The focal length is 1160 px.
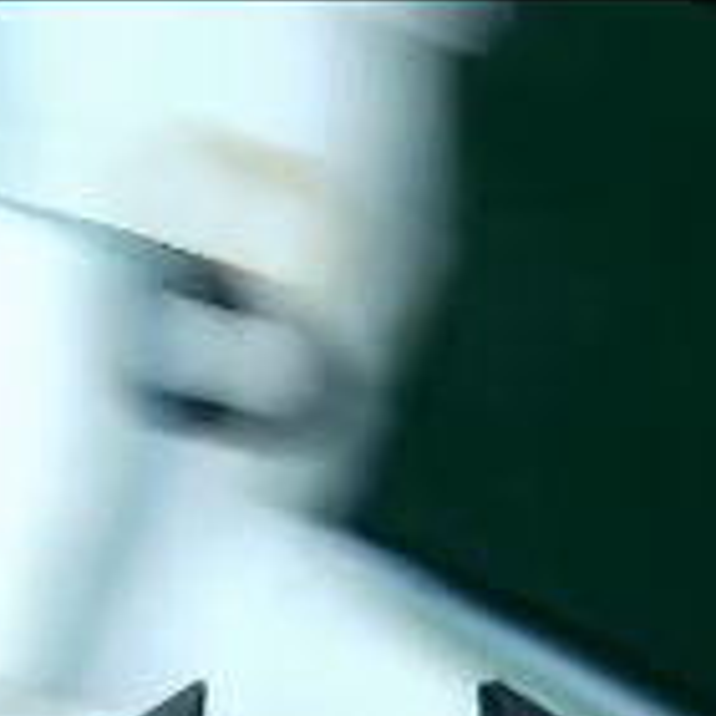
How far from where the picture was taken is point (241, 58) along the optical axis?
1.551 ft

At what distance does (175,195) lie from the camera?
454 mm

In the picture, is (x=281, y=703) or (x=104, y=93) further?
(x=104, y=93)

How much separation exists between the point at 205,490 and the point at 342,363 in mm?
65

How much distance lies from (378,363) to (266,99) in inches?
4.90

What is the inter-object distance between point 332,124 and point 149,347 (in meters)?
0.108

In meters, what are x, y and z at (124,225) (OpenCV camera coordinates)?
(-0.090, -0.050, 0.454)

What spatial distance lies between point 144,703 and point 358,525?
9.1 cm

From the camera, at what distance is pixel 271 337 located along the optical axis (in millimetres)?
417

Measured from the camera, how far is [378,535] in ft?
1.230

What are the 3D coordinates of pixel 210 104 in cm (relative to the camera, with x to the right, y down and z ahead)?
(-5.8, -9.9, 46.8)

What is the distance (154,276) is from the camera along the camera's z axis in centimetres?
44.0

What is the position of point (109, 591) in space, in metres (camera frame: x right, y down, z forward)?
(-0.085, 0.079, 0.389)

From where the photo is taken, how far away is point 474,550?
0.365m

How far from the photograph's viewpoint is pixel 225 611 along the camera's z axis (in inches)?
14.80

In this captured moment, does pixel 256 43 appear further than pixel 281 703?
Yes

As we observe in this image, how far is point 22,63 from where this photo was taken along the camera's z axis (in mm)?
502

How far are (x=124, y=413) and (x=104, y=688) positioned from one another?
0.099 meters

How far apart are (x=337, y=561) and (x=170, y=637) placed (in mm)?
62

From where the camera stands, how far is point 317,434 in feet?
1.299
